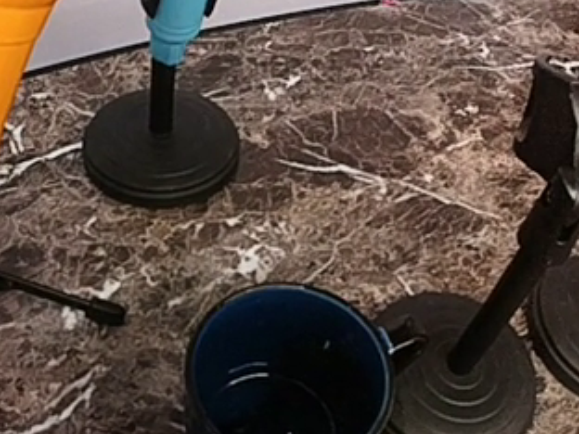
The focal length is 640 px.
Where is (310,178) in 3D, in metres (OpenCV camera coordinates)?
(0.015, -0.027, 0.453)

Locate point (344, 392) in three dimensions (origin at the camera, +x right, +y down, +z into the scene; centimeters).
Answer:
(2.8, 8.5, 30.3)

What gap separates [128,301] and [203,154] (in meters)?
0.118

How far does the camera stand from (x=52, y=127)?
1.488 feet

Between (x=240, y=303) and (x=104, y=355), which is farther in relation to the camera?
(x=104, y=355)

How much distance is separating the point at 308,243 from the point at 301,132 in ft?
0.355

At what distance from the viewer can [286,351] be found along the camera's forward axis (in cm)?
31.0

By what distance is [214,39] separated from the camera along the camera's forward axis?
1.812 feet

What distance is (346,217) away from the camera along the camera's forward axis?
43.5cm

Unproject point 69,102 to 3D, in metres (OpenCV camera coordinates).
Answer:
(-0.170, -0.091, 0.473)

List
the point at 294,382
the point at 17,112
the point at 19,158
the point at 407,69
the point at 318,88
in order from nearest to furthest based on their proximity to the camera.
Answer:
the point at 294,382
the point at 19,158
the point at 17,112
the point at 318,88
the point at 407,69

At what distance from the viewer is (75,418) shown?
312mm

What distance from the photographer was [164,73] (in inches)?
15.48

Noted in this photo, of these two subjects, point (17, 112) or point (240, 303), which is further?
point (17, 112)

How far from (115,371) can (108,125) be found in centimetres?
18.5

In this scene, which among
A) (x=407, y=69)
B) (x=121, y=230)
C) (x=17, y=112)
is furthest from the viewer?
(x=407, y=69)

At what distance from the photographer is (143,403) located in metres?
0.325

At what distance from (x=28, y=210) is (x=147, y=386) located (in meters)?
0.152

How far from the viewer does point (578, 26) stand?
0.691m

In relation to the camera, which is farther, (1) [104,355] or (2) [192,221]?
(2) [192,221]

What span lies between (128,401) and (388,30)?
1.439 feet

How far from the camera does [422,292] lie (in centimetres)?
38.5

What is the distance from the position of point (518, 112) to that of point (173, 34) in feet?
1.131
